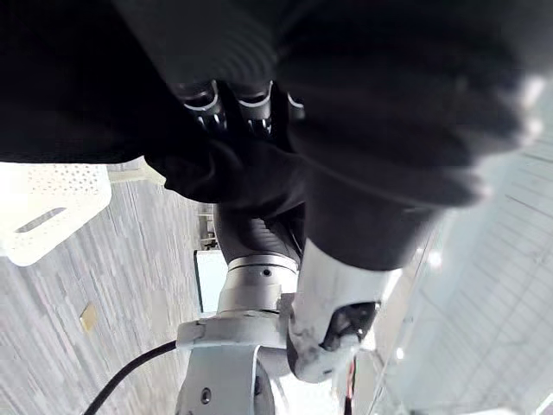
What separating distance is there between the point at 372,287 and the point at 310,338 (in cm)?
4.1

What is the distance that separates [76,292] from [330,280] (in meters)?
1.411

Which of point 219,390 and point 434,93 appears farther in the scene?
point 219,390

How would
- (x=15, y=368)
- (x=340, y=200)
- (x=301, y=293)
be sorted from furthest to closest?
1. (x=15, y=368)
2. (x=301, y=293)
3. (x=340, y=200)

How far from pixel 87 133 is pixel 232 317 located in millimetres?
105

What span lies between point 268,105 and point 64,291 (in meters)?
1.331

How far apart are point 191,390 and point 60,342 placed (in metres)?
1.309

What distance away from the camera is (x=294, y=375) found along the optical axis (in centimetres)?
12.4

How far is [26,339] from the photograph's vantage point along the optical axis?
2.856 feet

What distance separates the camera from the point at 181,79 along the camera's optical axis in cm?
8.4

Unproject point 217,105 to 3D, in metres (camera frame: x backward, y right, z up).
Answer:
(-0.112, -0.028, 0.047)

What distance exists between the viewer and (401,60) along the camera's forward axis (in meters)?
0.046

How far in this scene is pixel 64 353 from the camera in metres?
1.040

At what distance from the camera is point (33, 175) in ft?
1.320

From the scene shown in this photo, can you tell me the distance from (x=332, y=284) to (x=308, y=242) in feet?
0.053

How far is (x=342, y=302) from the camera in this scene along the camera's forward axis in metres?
0.087

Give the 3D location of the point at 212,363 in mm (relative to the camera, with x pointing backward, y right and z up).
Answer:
(-120, -32, -68)

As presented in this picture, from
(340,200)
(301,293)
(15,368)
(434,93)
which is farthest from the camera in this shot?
(15,368)

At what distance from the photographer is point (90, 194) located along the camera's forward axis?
1.492ft

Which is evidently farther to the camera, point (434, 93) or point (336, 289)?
point (336, 289)

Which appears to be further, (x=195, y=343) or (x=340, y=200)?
(x=195, y=343)

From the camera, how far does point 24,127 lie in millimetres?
99

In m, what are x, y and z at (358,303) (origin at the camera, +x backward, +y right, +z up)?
(-0.087, 0.025, -0.030)
